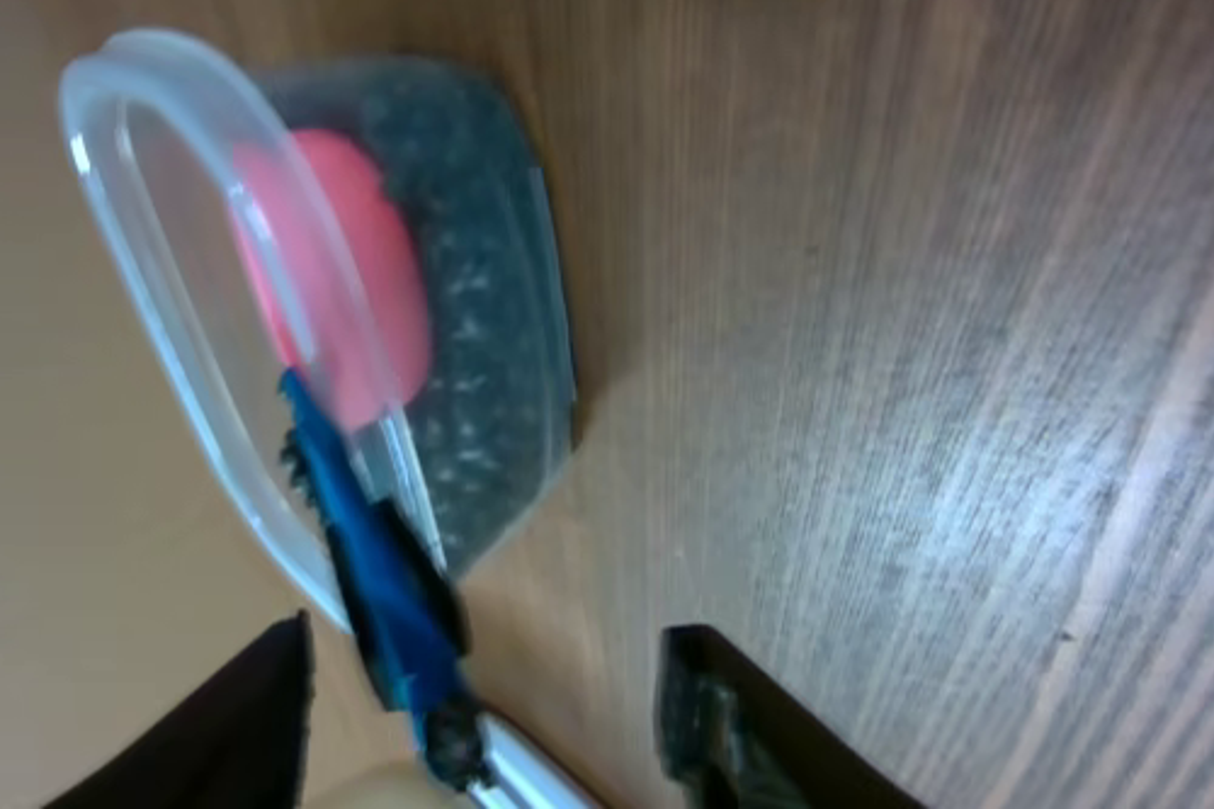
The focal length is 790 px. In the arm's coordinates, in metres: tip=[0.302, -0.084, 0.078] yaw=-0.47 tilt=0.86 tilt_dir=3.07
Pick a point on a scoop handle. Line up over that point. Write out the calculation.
Scoop handle: pixel (365, 552)
Going straight down, the gripper lands at: (867, 336)
Offset right in the picture ≈ -0.023 m
Offset up in the picture ≈ -0.001 m
Picture right, in the arm's axes = (cos(yaw), sin(yaw)) = (cos(-0.47), sin(-0.47)) = (0.892, -0.453)
Picture up, in the arm's axes = (-sin(yaw), cos(yaw)) = (0.453, 0.892)
Move = offset right × picture right + offset up × picture up = -0.023 × (0.892, -0.453) + (-0.001) × (0.453, 0.892) = (-0.021, 0.010) m
Goal = tip + move = (0.302, -0.084) + (-0.021, 0.010) = (0.281, -0.074) m
Distance to move = √((-0.021)² + 0.010²) = 0.023 m
Lined up already (within 0.02 m)? 0.023 ≥ 0.02, so no
